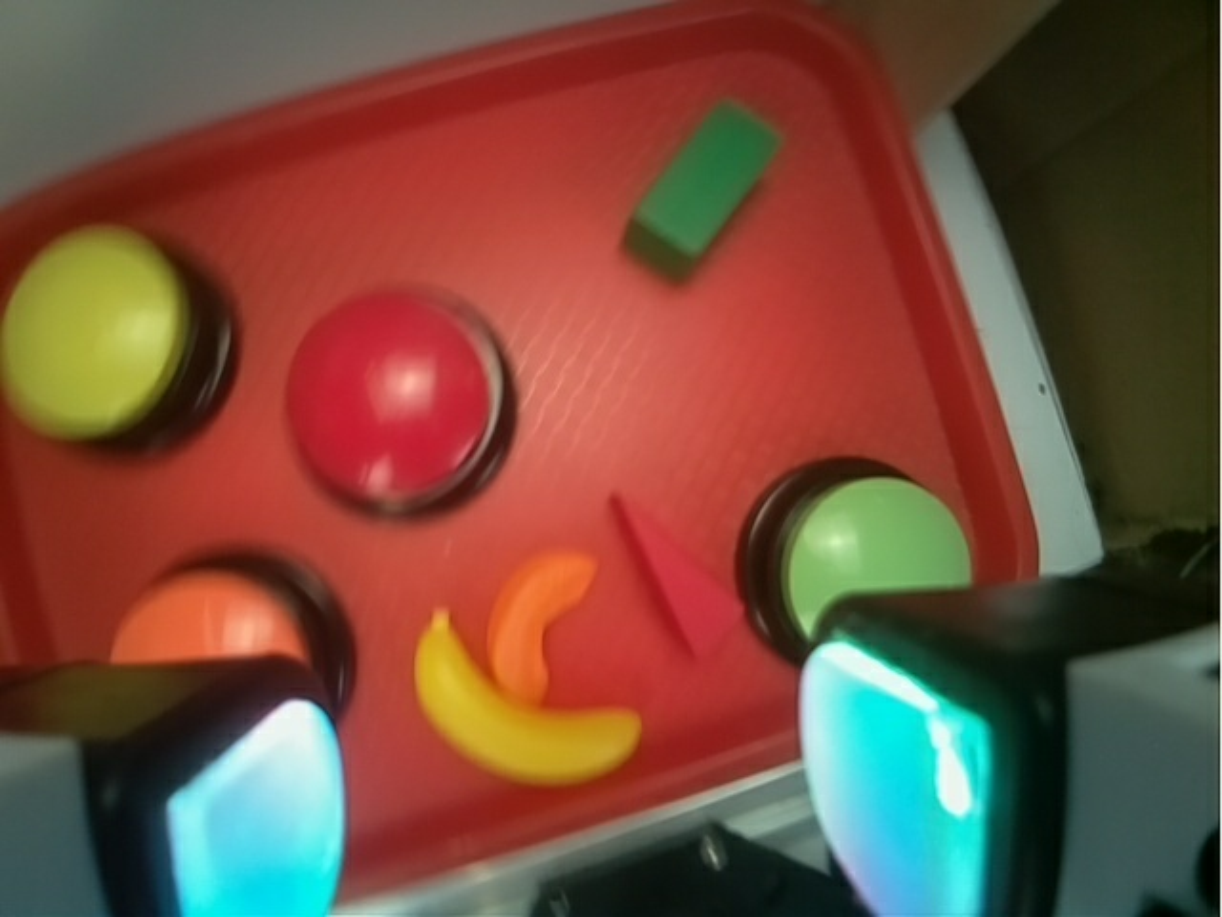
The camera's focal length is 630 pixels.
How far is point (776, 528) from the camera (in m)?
0.230
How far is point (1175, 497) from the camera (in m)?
0.236
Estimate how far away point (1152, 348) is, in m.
0.231
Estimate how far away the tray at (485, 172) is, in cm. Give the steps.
Physical size ≈ 30.3 cm
Edge pixels: (358, 82), (591, 824)
Apparent size = √((591 − 358)² + (824 − 82)²) = 778 px
Depth = focal length × physical size ÷ apparent size = 630 × 30.3 ÷ 778 = 24.5 cm
